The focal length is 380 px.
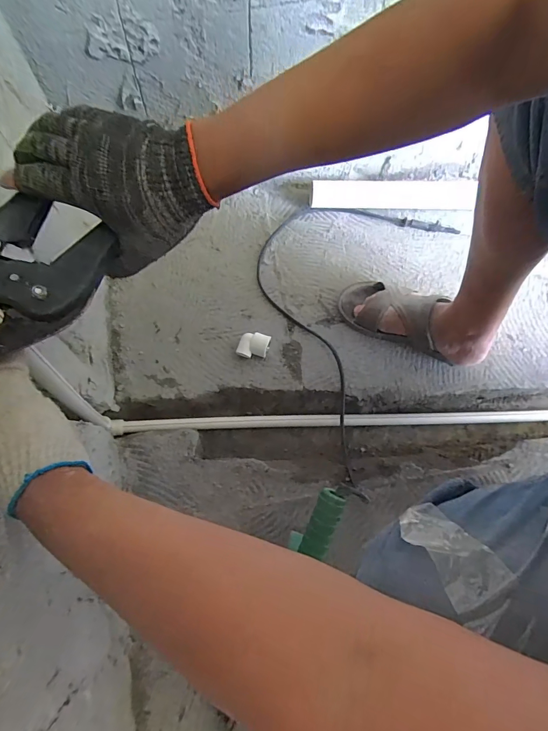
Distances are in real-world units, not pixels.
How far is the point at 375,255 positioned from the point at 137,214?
1.867 ft

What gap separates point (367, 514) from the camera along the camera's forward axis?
0.618 meters

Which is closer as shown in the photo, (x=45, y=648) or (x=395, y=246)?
(x=45, y=648)

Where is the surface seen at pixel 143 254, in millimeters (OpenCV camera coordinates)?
(-108, -92, 319)

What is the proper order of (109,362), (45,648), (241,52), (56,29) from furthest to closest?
1. (109,362)
2. (241,52)
3. (56,29)
4. (45,648)

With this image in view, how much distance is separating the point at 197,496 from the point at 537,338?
0.674 metres

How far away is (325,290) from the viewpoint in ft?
2.416

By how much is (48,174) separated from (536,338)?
0.794 metres

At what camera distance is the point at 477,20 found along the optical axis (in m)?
0.226

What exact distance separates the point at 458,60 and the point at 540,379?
623 millimetres

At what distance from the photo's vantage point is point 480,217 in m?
0.469

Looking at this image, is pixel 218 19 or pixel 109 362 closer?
pixel 218 19

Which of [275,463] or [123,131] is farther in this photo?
[275,463]

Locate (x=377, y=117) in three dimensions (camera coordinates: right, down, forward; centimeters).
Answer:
(7.3, -17.5, 27.1)

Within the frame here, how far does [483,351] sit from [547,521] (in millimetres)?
418

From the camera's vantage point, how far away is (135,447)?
622 mm

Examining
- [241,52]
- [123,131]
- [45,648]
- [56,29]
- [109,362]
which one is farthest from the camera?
[109,362]

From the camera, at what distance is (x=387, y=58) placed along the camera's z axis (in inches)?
9.65

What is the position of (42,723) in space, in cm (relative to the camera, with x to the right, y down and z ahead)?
(-19.4, 30.0, 32.3)

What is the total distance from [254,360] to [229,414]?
0.106 metres

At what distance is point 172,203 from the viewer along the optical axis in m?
0.295

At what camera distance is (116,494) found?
0.261 m

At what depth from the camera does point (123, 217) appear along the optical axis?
29.6cm
